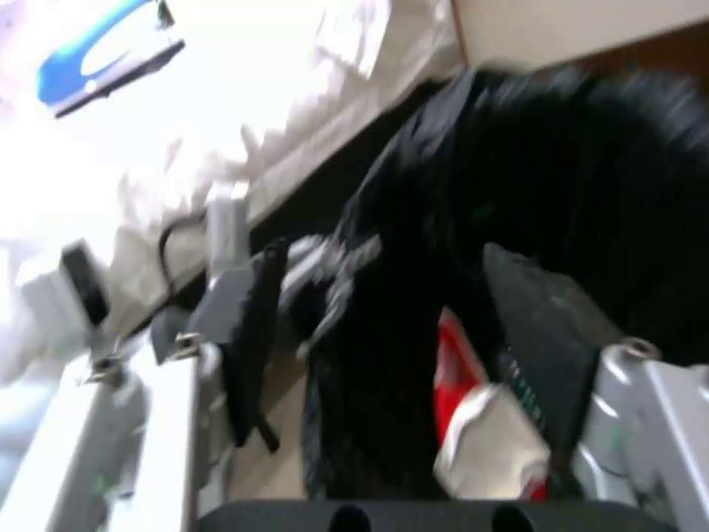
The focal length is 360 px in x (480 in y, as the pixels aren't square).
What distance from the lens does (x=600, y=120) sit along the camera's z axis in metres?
0.18

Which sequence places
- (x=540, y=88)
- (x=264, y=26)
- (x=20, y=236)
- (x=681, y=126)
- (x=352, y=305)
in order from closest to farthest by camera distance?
1. (x=681, y=126)
2. (x=540, y=88)
3. (x=352, y=305)
4. (x=20, y=236)
5. (x=264, y=26)

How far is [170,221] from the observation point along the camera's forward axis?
0.53 metres

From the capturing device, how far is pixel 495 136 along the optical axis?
232 mm

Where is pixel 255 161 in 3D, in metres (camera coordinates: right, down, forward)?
(-0.164, -0.130, 0.587)

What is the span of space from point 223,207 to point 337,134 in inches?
17.57

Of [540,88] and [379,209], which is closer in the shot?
[540,88]

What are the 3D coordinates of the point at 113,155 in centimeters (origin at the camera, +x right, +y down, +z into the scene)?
(-33.4, -11.6, 48.8)

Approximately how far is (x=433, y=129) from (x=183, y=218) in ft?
1.40

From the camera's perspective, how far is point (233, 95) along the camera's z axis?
0.56m

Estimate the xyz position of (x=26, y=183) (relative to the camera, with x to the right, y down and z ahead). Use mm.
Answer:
(-417, -80, 449)

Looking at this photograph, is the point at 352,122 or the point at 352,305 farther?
the point at 352,122

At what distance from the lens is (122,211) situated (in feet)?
1.60

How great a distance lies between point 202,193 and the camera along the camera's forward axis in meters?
0.55

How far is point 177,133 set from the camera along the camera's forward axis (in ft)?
1.73

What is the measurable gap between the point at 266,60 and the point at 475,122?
17.80 inches

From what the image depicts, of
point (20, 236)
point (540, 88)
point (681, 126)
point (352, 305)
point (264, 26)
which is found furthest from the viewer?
point (264, 26)

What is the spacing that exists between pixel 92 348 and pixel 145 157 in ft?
1.12

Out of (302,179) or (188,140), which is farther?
(302,179)

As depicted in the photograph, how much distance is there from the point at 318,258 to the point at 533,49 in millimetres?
522

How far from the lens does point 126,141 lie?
49.8 cm

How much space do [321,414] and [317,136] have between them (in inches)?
18.19

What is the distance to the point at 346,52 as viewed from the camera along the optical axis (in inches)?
23.49
